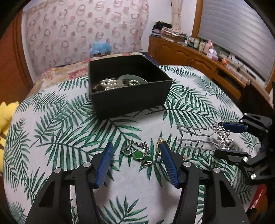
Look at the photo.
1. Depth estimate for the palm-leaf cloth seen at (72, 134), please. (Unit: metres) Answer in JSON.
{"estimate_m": 0.144}
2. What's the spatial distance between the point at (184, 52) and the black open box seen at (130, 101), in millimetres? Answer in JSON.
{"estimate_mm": 1507}
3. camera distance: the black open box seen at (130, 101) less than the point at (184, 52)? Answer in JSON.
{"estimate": true}
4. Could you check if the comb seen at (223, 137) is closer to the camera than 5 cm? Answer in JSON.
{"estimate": false}
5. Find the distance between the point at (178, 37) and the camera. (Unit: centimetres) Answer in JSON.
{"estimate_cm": 122.1}
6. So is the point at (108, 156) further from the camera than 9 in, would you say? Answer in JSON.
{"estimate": false}
